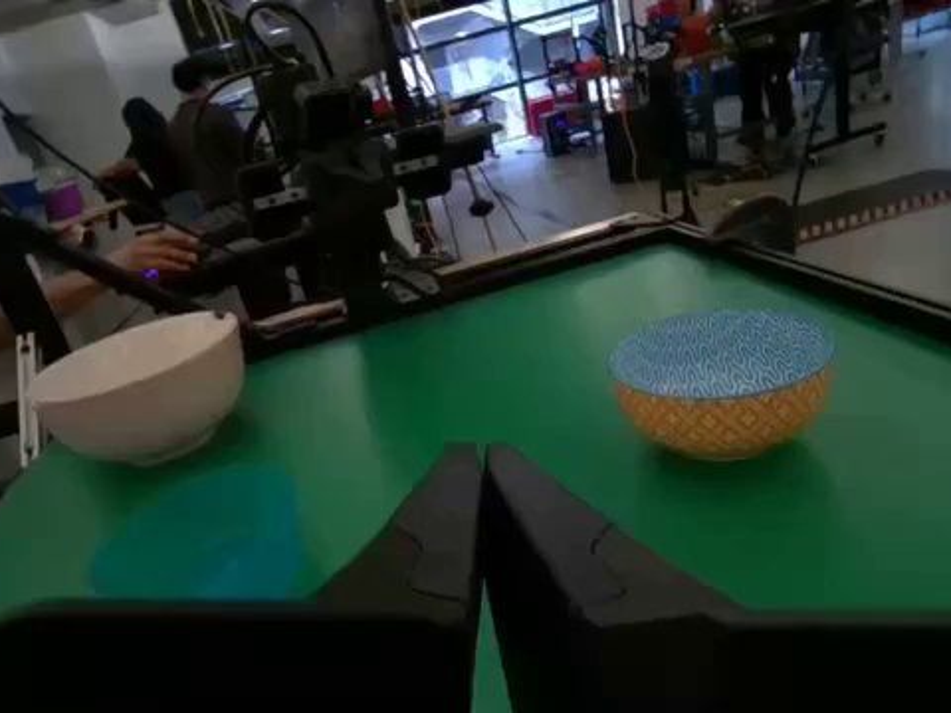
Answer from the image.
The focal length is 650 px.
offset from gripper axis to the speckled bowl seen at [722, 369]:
right by 150 millimeters, then down by 68 millimeters
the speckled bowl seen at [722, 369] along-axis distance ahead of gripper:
219 millimeters
